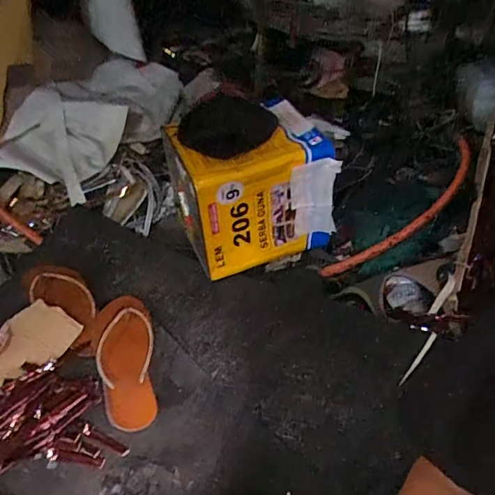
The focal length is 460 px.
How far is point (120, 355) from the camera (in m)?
0.721
